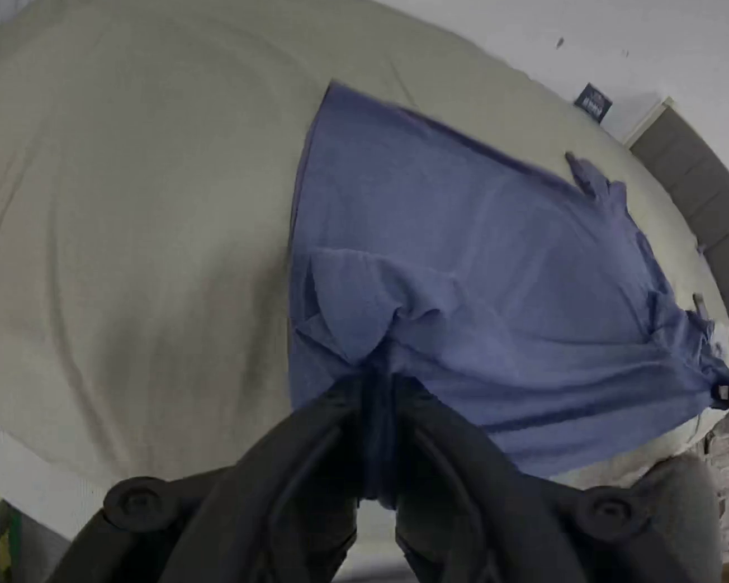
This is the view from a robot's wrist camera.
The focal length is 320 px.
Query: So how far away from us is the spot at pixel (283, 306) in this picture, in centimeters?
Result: Close to 18.3 cm.
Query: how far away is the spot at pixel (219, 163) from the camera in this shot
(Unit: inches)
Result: 8.2 in.
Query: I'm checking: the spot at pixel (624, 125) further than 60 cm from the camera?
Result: Yes.
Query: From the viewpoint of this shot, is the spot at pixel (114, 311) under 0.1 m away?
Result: No.
